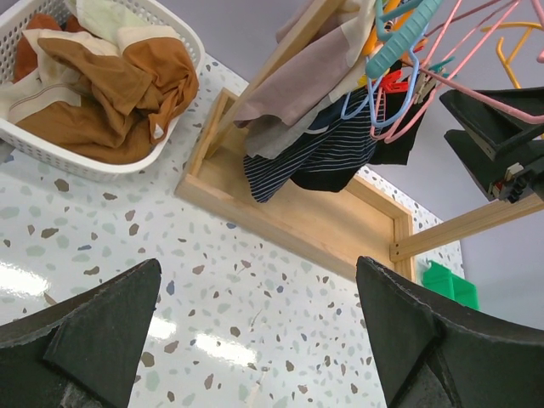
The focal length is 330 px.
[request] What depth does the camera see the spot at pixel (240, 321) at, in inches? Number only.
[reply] 21.1
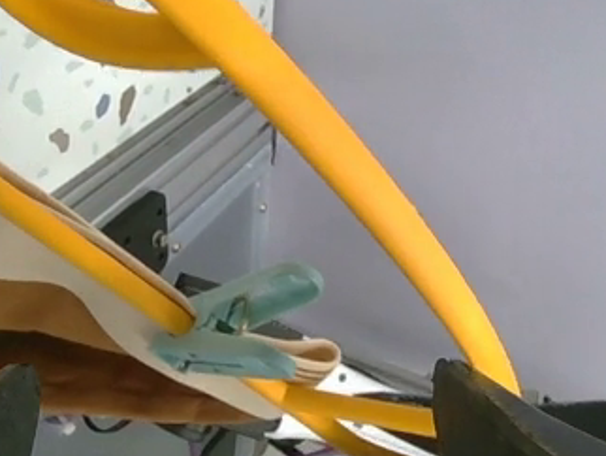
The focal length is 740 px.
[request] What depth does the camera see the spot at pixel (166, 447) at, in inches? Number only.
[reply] 27.8
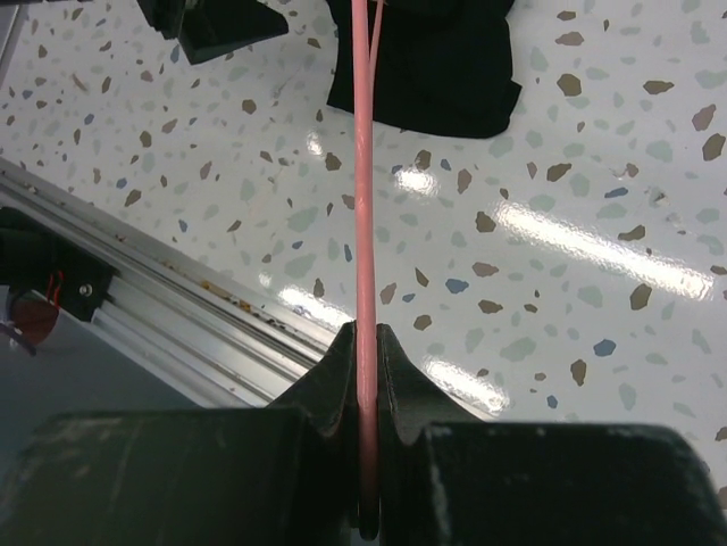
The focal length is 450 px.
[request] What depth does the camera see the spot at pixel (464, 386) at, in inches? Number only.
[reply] 14.5
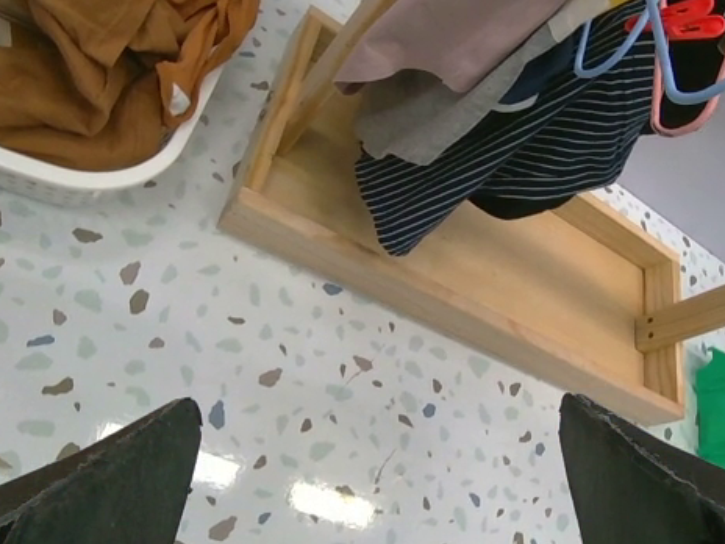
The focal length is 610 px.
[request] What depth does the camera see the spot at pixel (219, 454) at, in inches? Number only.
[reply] 18.1
